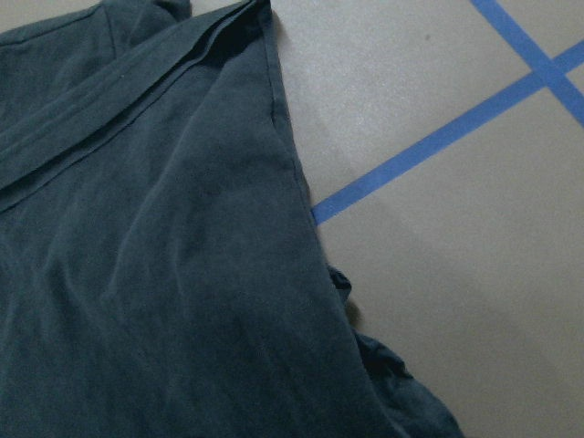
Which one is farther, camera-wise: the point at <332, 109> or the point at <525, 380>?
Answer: That would be the point at <332, 109>.
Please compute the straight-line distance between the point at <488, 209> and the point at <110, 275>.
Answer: ~7.6 inches
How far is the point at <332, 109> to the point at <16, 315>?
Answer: Roughly 8.5 inches.
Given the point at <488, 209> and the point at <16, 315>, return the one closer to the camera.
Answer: I'd say the point at <488, 209>.
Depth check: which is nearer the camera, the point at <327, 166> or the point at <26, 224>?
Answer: The point at <327, 166> is closest.
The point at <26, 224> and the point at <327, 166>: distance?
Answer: 7.4 inches
